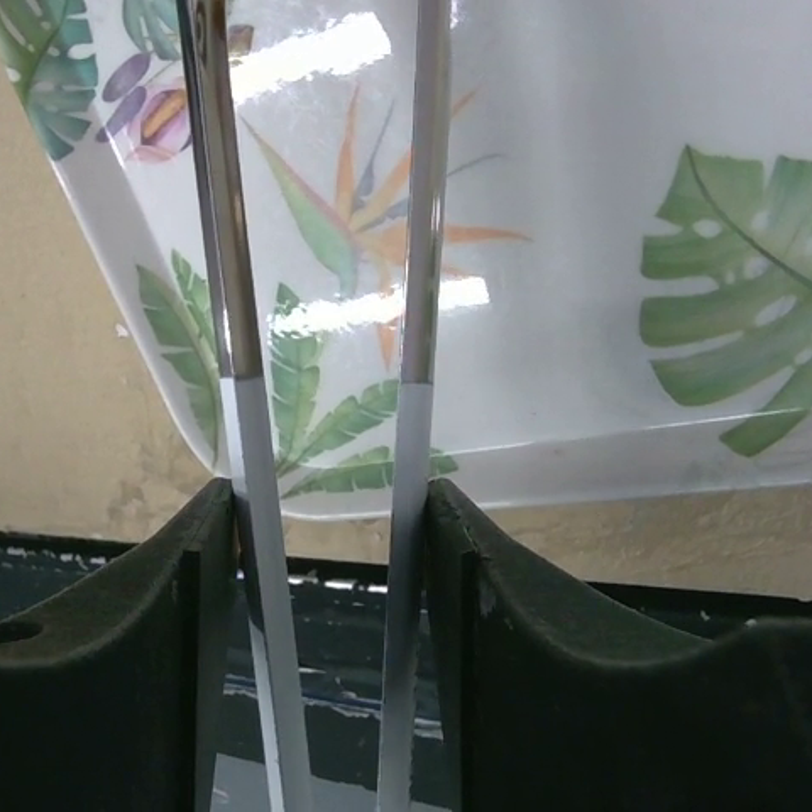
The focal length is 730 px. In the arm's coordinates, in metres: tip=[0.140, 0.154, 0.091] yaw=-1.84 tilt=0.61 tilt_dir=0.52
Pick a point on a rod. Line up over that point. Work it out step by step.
Rod: pixel (264, 576)
Going straight down, the gripper lands at: (454, 359)
Error right in the picture ≈ -0.003 m
Error up in the picture ≈ -0.005 m
Picture right, in the arm's axes = (cos(yaw), sin(yaw)) = (cos(-1.84), sin(-1.84)) = (-0.266, -0.964)
Picture up, in the arm's axes = (-sin(yaw), cos(yaw)) = (0.964, -0.266)
Move = error right × picture right + error up × picture up = -0.003 × (-0.266, -0.964) + (-0.005) × (0.964, -0.266) = (-0.004, 0.004) m
New position = tip + move = (0.140, 0.154) + (-0.004, 0.004) = (0.136, 0.158) m
Length of the move = √((-0.004)² + 0.004²) = 0.006 m
Lined up before the move (within 0.02 m)? 0.006 < 0.02, so yes
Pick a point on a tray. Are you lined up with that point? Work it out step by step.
Tray: pixel (741, 295)
Going straight down, the gripper lands at: (454, 359)
Error right in the picture ≈ 0.068 m
Error up in the picture ≈ 0.028 m
Picture right, in the arm's axes = (cos(yaw), sin(yaw)) = (cos(-1.84), sin(-1.84)) = (-0.266, -0.964)
Picture up, in the arm's axes = (-sin(yaw), cos(yaw)) = (0.964, -0.266)
Move = error right × picture right + error up × picture up = 0.068 × (-0.266, -0.964) + 0.028 × (0.964, -0.266) = (0.009, -0.073) m
New position = tip + move = (0.140, 0.154) + (0.009, -0.073) = (0.149, 0.081) m
Length of the move = √(0.009² + (-0.073)²) = 0.074 m
Lined up (within 0.02 m)? 0.074 ≥ 0.02, so no
